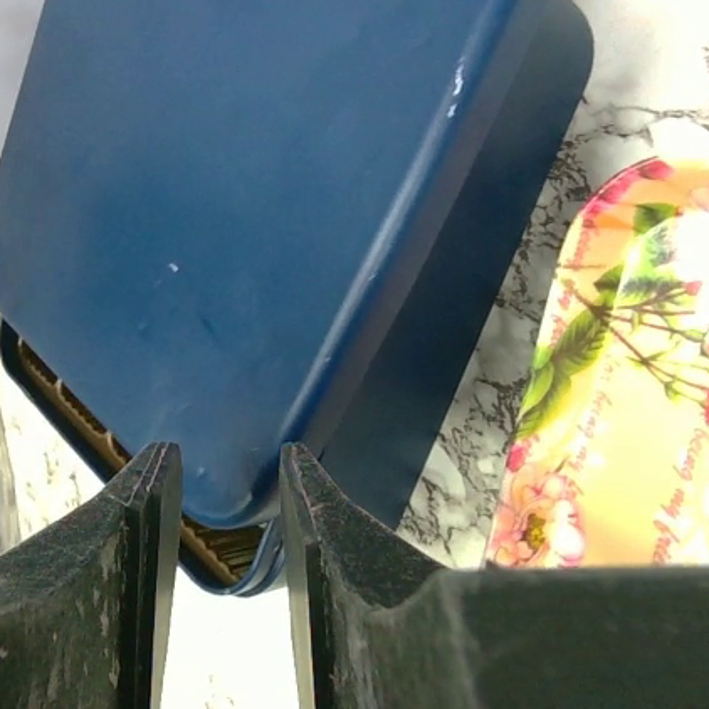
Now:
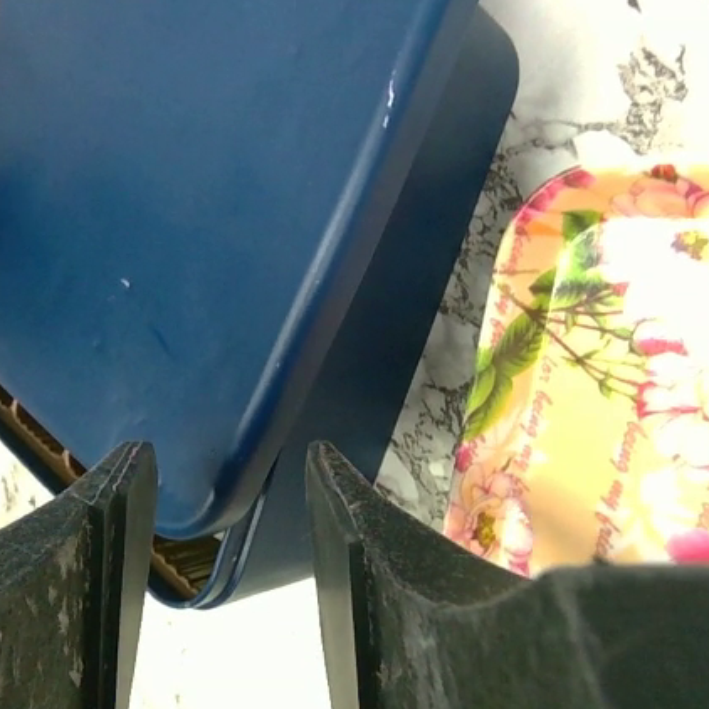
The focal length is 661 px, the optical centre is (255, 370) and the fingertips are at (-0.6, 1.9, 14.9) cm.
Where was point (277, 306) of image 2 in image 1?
[329, 298]
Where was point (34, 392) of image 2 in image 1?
[78, 372]
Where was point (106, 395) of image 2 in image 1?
[151, 380]
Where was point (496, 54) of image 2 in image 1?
[570, 36]
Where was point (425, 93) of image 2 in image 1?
[495, 80]
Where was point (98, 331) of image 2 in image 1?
[145, 315]
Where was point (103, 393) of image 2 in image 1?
[148, 378]
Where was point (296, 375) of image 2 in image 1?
[346, 368]
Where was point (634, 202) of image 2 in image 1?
out of view
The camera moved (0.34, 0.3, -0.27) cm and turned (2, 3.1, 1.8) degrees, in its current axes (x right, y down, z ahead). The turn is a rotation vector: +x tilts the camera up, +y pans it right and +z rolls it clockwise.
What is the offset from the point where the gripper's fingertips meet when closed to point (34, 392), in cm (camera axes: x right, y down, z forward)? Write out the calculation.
Same point in image 1: (78, 372)
Lens distortion: small
With the camera's turn undone = (78, 372) rotated by (-2, -3.1, -1.8) degrees = (39, 402)
Shift in y = 402 - 392 = 10 px
Pixels from centre = 402 - 370 = 32 px
Depth = (focal length × move down - pixels from centre × move ahead) / shift = (661 × 0.3 - 32 × (-0.27)) / 10 = (198.3 - (-8.64)) / 10 = 206.94 / 10 = 20.7 cm
Right of the camera = (x - centre x) × depth / focal length = (34 - 255) × 20.7 / 661 = -6.9 cm
Down from the camera = (y - centre y) × depth / focal length = (392 - 370) × 20.7 / 661 = 0.7 cm
From the fingertips = (right, down, depth) - fingertips = (-6.9, 0.7, 20.7) - (-0.6, 1.9, 14.9) = (-6.3, -1.2, 5.8) cm
Between the fingers? no
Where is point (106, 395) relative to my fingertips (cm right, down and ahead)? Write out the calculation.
Same point in image 1: (151, 380)
Lens distortion: small, but there's too little parallax to triangulate reliably
Depth ≈ 19.1 cm
Right of the camera = (x - centre x) × depth / focal length = (106 - 255) × 19.1 / 661 = -4.3 cm
Down from the camera = (y - centre y) × depth / focal length = (395 - 370) × 19.1 / 661 = 0.7 cm
From the fingertips = (right, down, depth) - fingertips = (-4.3, 0.7, 19.1) - (-0.6, 1.9, 14.9) = (-3.7, -1.2, 4.2) cm
Between the fingers? no
